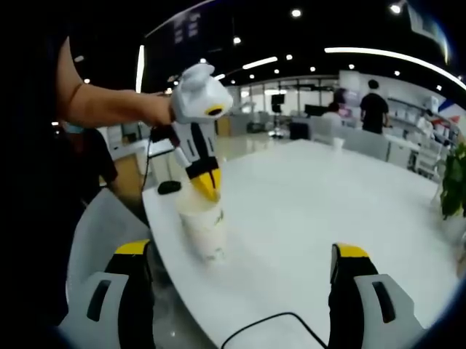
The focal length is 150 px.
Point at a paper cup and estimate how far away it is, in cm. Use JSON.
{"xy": [201, 214], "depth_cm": 20.5}
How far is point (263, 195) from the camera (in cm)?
49.1
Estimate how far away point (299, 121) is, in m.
4.490
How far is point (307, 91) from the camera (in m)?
5.002
